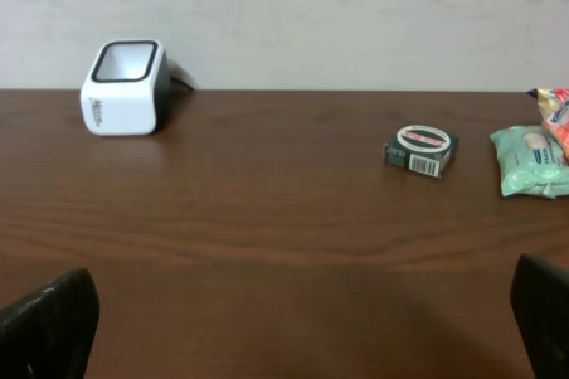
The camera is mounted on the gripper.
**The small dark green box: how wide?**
6.5 cm, roughly.

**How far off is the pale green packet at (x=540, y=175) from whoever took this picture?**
It's about 37.5 cm away.

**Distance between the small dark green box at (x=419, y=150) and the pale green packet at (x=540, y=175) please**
I'd say 11.2 cm.

